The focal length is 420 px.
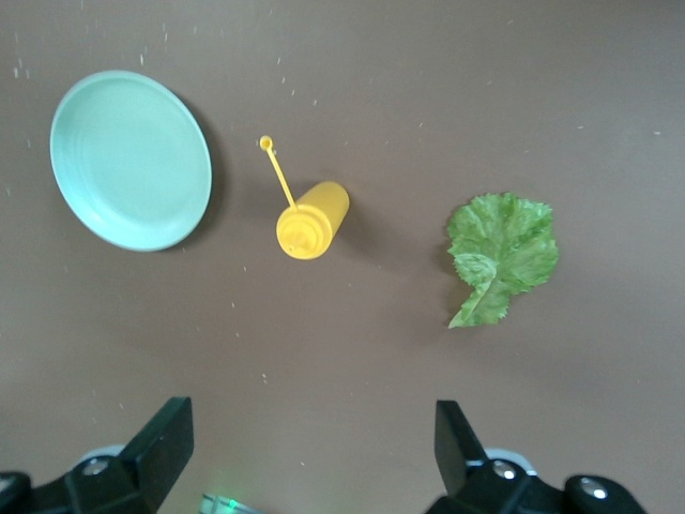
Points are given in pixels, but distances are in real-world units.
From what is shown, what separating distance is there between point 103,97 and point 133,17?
0.304ft

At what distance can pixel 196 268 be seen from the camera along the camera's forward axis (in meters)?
0.527

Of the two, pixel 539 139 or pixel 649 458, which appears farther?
pixel 649 458

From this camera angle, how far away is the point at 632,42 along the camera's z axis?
39.1cm

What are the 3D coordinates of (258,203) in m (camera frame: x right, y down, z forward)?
(-0.102, -0.065, 0.489)

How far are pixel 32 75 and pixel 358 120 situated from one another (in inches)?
15.25

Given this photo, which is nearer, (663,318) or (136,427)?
(663,318)

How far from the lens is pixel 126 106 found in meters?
0.467

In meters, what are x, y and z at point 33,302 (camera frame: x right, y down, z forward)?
(-0.440, 0.062, 0.580)

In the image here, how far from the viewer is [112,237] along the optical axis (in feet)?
1.660

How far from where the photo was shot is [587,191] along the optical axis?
43.6 centimetres

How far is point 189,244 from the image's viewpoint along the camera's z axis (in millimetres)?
518

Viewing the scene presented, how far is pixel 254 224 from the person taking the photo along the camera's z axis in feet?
1.635

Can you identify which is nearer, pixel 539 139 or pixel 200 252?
pixel 539 139

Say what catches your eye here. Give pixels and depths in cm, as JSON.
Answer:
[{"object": "mint-green plate", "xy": [127, 160], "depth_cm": 49.0}, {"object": "lettuce leaf", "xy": [503, 257], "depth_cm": 46.0}, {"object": "yellow squeeze bottle", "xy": [311, 218], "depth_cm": 33.5}]

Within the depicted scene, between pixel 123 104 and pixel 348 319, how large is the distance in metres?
0.362

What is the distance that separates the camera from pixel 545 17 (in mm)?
394

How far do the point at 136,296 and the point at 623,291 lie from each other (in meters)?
0.600
